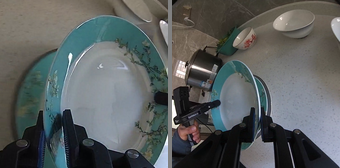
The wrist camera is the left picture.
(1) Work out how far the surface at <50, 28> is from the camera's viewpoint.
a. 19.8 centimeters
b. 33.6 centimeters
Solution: a
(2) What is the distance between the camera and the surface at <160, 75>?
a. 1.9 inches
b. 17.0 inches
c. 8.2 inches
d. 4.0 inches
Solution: c
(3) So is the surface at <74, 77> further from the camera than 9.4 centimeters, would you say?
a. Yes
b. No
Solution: a
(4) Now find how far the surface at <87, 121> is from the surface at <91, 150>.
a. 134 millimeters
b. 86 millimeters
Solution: b
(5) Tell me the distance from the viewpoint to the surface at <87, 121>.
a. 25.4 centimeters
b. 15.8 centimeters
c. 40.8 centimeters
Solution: b
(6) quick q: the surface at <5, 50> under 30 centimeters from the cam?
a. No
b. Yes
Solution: b
